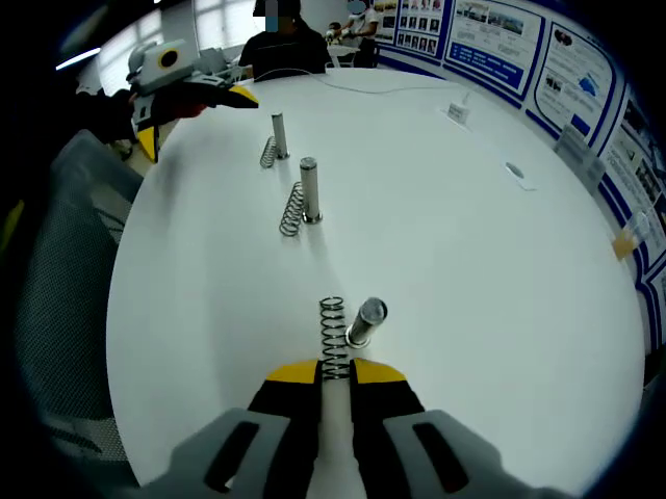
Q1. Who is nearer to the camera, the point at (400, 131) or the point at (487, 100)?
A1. the point at (400, 131)

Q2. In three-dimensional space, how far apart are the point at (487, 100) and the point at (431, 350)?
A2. 106.6 centimetres

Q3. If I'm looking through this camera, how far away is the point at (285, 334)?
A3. 13.2 centimetres

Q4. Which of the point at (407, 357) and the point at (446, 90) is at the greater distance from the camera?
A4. the point at (446, 90)

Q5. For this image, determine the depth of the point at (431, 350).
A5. 12.8 centimetres

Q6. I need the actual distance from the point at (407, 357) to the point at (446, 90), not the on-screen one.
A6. 81.5 centimetres

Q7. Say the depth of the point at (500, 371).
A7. 11.5 centimetres

